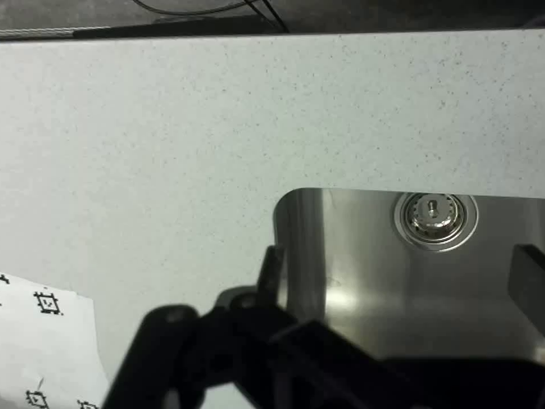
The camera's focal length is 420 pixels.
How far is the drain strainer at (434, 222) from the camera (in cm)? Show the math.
Actual size ≈ 11.5 cm
Endpoints: (395, 222), (476, 222)
Size in pixels = 476 - 395 = 81 px
Depth = focal length × actual size / size in pixels = 420 × 11.5 / 81 = 59.6 cm
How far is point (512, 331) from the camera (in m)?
0.633
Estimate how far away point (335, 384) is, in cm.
8.0
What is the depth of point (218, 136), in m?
0.433
